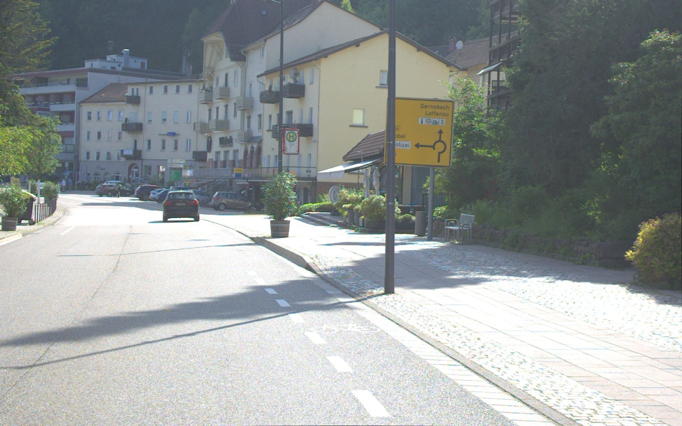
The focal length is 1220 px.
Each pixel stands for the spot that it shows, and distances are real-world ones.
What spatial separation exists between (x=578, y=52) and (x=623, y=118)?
5212mm

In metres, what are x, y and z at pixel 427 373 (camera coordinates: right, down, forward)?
(0.75, 1.39, 10.32)

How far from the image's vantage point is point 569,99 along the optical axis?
93.2ft

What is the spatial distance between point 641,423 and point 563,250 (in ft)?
62.1

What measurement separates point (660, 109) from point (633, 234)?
8.99 feet

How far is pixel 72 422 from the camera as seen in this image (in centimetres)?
804

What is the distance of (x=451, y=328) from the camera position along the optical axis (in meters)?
14.0

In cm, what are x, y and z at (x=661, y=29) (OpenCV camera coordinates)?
(741, -409, 2793)

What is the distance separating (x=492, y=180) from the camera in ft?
128

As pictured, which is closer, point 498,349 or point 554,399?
point 554,399

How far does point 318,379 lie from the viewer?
10039 mm

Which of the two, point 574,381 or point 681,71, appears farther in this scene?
point 681,71

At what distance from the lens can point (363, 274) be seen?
2209 cm

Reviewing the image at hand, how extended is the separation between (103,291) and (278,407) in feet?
34.1

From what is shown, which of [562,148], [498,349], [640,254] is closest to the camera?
[498,349]

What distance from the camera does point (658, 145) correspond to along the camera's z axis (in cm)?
2367

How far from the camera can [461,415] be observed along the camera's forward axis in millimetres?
8364

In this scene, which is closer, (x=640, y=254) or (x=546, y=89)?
(x=640, y=254)

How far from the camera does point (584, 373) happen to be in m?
10.6

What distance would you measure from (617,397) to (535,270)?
1364 centimetres

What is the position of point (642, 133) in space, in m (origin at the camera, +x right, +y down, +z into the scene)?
(6.18, -1.52, 24.75)

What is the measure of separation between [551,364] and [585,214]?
1646cm

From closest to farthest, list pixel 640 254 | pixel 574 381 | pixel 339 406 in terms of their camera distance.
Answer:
pixel 339 406
pixel 574 381
pixel 640 254
